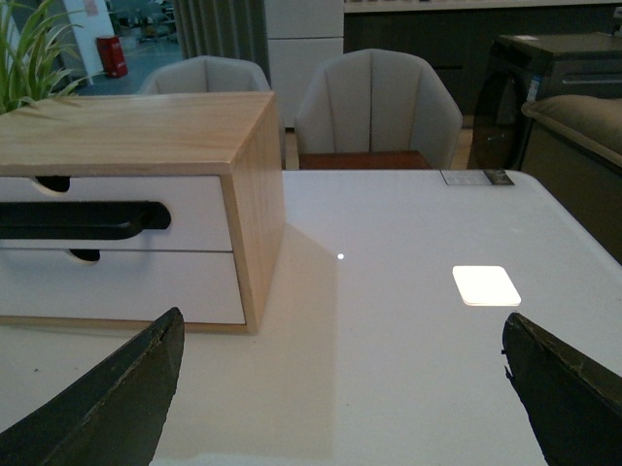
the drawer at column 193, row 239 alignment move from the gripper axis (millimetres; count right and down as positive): [-121, 117]
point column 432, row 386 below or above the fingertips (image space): below
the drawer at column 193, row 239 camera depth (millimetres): 370
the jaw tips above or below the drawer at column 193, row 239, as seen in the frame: below
